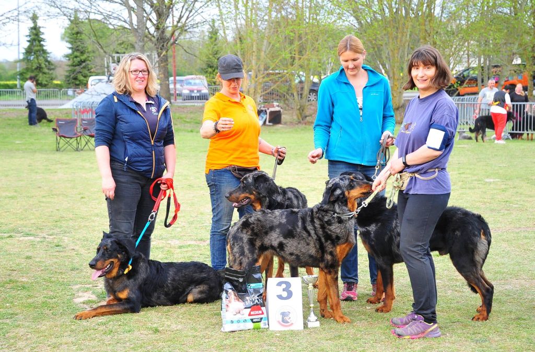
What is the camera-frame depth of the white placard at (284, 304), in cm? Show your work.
Edge pixels: (284, 277), (284, 330)
Real size across the line of sight ≈ 38.5 cm
Size in pixels = 330 - 277 = 53 px
Focal length ≈ 560 px
Distance = focal length × real size / size in pixels = 560 × 38.5 / 53 = 406.8 cm
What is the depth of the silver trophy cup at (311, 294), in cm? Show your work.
Edge pixels: (309, 275), (312, 328)
Real size across the line of sight ≈ 38.8 cm
Size in pixels = √((312 - 309)² + (328 - 275)²) = 53 px
Distance = focal length × real size / size in pixels = 560 × 38.8 / 53 = 410.0 cm
